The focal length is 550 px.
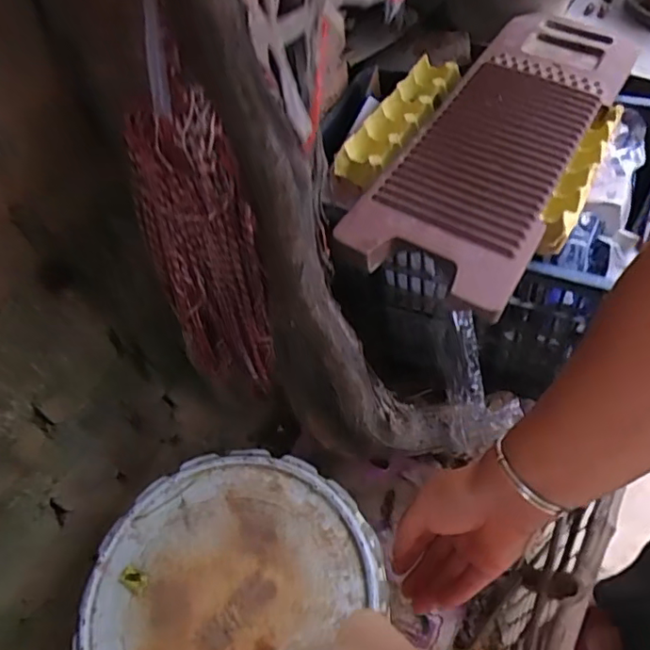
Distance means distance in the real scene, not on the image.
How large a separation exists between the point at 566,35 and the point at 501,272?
0.50 m

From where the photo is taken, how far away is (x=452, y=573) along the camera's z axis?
0.44m

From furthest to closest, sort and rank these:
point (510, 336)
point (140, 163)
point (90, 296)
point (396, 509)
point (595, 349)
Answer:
point (396, 509) > point (510, 336) > point (90, 296) > point (140, 163) > point (595, 349)

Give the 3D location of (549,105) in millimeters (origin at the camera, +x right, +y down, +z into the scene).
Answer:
(286, -279, 706)

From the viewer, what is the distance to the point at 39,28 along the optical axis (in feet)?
1.77

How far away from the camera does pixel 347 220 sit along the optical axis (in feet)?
1.90

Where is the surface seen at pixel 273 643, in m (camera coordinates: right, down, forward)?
(-0.050, 0.310, 0.539)

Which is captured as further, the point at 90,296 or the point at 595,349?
the point at 90,296

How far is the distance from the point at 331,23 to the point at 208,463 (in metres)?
0.48

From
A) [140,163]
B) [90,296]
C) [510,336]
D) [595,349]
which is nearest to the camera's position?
[595,349]

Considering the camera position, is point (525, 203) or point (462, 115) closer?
point (525, 203)

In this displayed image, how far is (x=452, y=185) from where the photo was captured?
63.0 centimetres

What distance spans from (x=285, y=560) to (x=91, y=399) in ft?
1.00

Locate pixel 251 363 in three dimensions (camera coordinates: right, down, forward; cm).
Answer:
(-10.1, 5.2, 75.5)

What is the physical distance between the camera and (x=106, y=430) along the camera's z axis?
72.7cm

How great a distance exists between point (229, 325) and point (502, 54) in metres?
0.54

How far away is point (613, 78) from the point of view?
0.76 m

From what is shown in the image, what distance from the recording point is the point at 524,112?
0.70m

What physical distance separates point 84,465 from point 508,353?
0.60m

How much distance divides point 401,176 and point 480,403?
29.1 cm

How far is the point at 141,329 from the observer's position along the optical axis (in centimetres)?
71.0

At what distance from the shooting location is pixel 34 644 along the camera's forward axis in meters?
0.74

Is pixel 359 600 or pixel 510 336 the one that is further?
pixel 510 336
